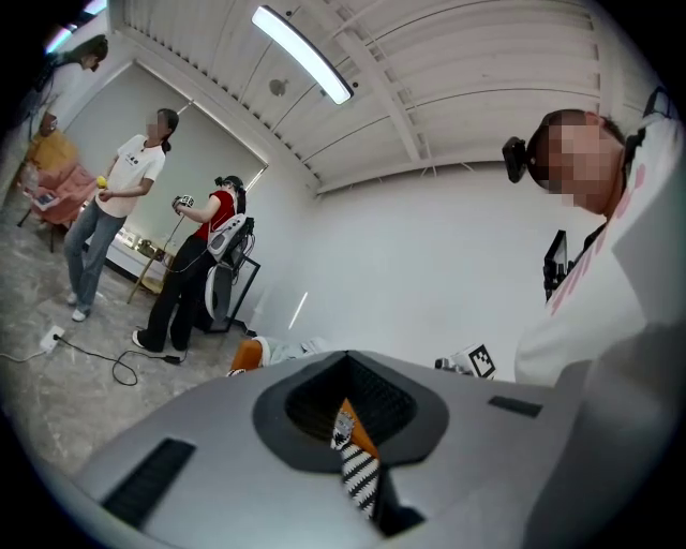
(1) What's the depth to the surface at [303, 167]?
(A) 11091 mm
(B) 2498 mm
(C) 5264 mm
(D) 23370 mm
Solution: B
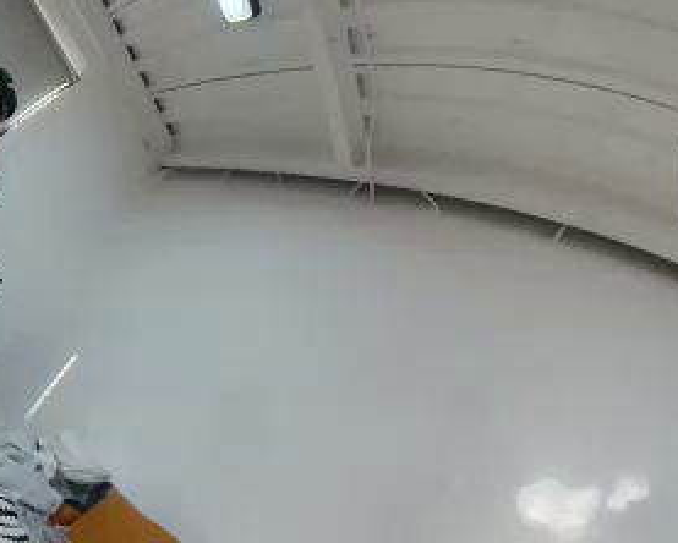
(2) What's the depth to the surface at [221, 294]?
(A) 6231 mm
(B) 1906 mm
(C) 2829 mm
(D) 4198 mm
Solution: B
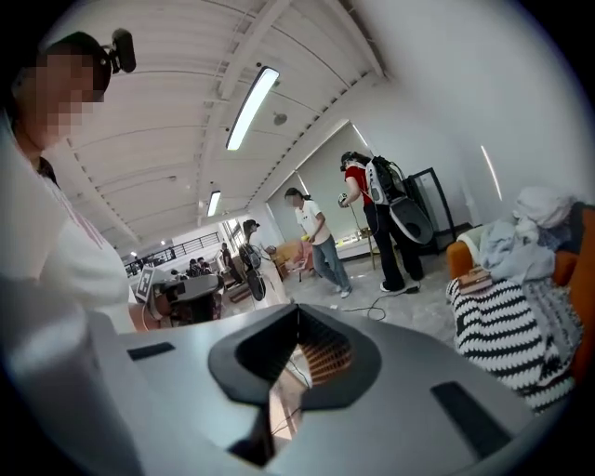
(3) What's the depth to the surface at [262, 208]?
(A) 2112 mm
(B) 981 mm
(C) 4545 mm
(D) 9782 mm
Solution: C
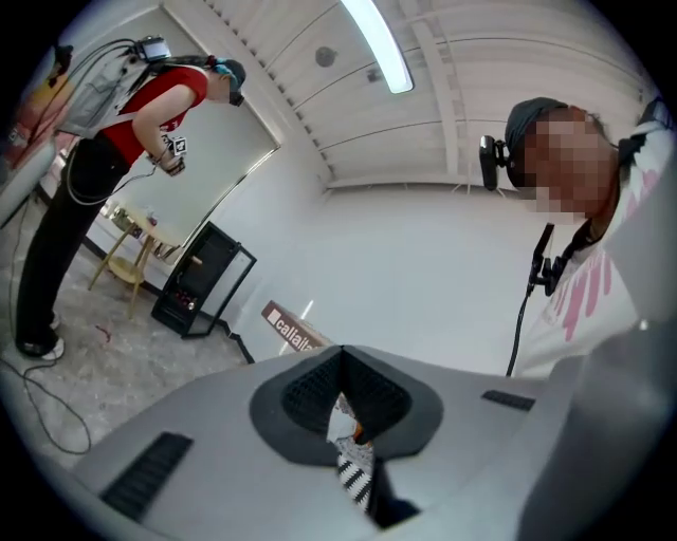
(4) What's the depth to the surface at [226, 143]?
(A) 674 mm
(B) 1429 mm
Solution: B
